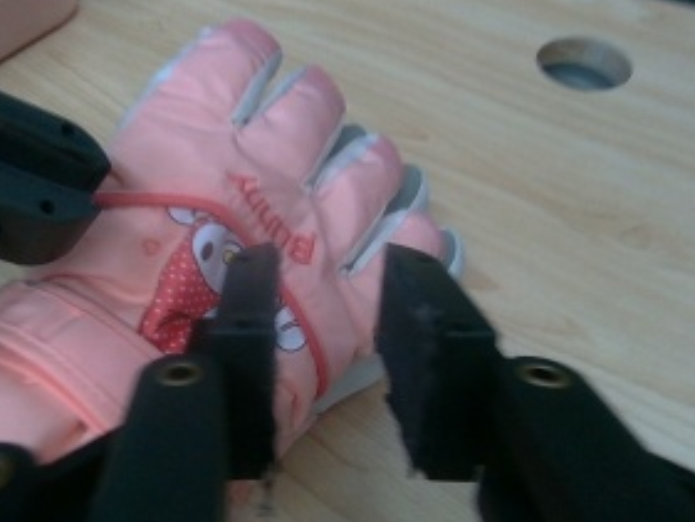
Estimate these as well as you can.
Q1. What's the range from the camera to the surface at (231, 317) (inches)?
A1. 3.0 in

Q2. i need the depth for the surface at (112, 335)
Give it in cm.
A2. 11.7 cm

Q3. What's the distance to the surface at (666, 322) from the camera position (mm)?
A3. 226 mm

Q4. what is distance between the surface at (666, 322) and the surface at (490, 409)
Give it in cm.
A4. 18.3 cm

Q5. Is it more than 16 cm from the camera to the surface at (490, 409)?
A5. no

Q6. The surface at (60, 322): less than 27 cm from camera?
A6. yes

